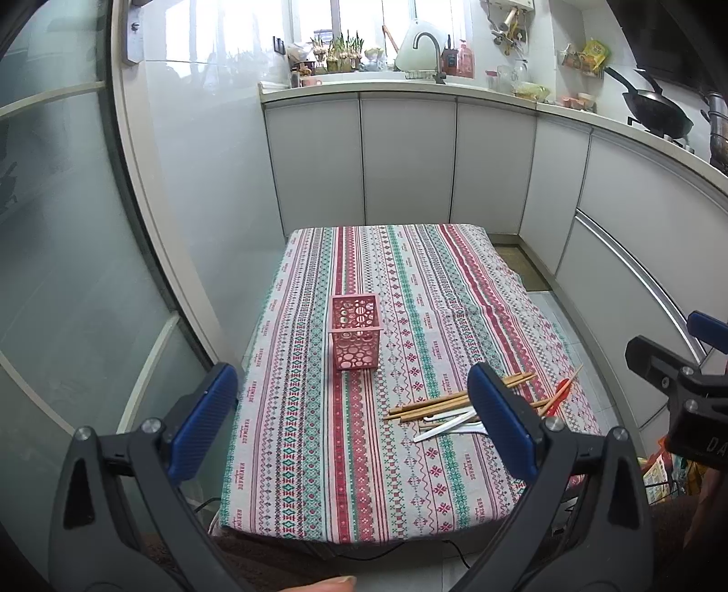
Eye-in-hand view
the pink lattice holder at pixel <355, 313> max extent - 0.121 m
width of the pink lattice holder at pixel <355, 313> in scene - 0.068 m
